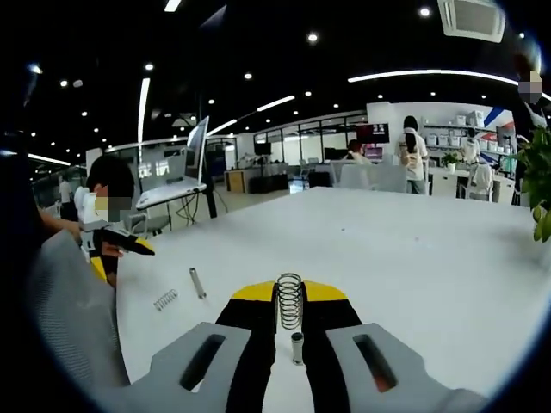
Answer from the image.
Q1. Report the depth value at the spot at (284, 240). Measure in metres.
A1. Close to 0.487 m.

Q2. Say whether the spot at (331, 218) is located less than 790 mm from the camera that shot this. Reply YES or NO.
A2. YES

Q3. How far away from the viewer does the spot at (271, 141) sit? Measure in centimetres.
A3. Maybe 553.6 cm.

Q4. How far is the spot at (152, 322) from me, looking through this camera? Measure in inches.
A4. Close to 7.3 in.

